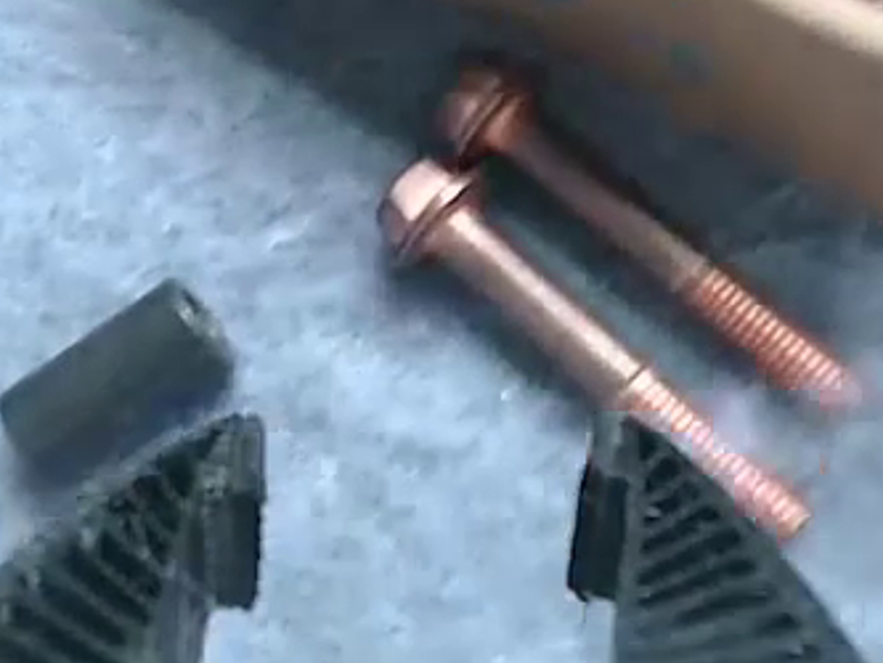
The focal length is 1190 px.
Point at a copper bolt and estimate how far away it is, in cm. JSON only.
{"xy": [486, 115], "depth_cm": 17.9}
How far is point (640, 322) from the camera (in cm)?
18.0
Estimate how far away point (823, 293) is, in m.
0.18
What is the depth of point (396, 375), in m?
0.18
